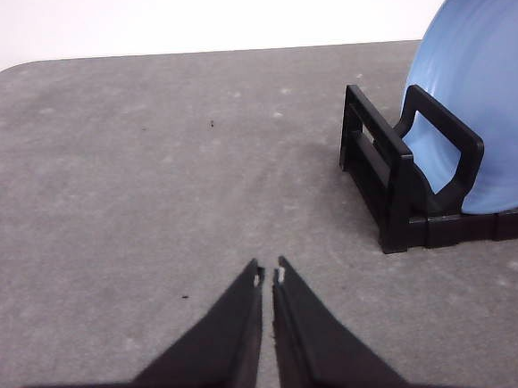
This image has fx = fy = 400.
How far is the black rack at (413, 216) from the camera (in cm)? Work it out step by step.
True span ~ 11.2 cm
Opposite edges: (430, 95), (447, 244)
Apparent span = sqrt((447 - 430)**2 + (244 - 95)**2) = 150 px
Depth = focal length * true span / apparent span = 400 * 11.2 / 150 = 29.9 cm
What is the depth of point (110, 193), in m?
0.360
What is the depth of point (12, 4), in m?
0.646
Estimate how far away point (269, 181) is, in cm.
36.5
